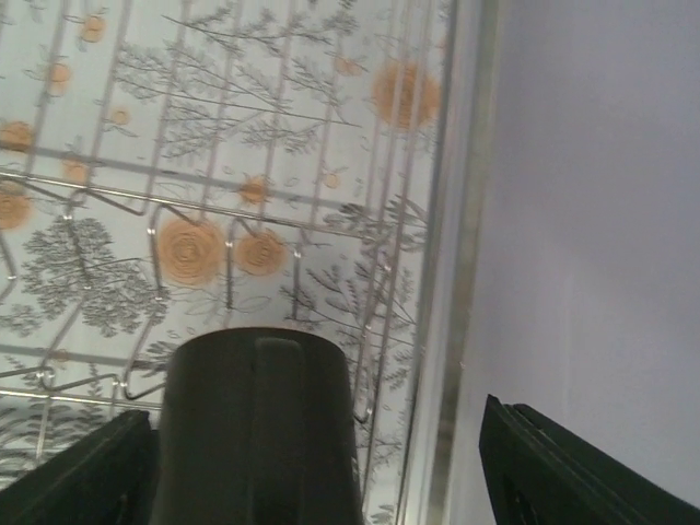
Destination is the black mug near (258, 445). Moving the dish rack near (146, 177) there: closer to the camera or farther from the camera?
Closer.
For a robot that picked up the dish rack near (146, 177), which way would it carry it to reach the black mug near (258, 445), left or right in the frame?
Right.
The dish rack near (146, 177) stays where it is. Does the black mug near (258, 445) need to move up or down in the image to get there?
Up.
